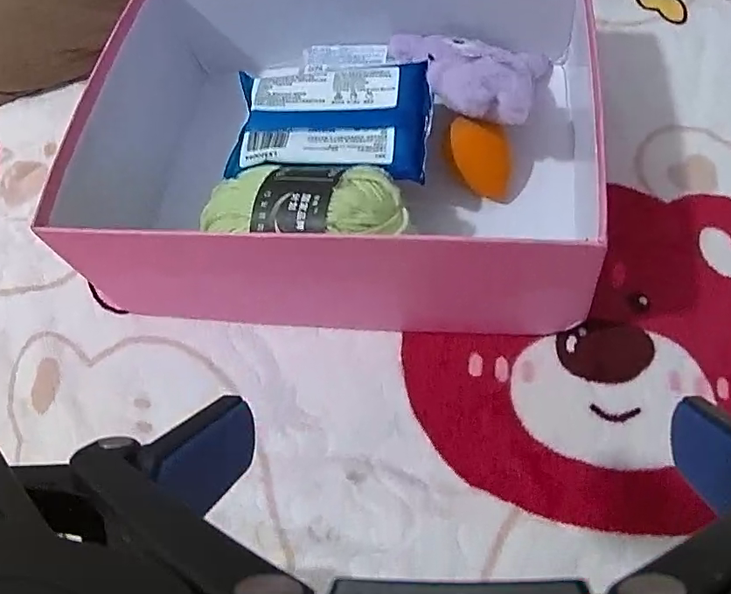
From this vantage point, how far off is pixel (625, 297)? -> approx. 35.8 centimeters
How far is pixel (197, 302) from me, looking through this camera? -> approx. 37.1 centimeters
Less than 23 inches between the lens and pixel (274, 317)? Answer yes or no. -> yes
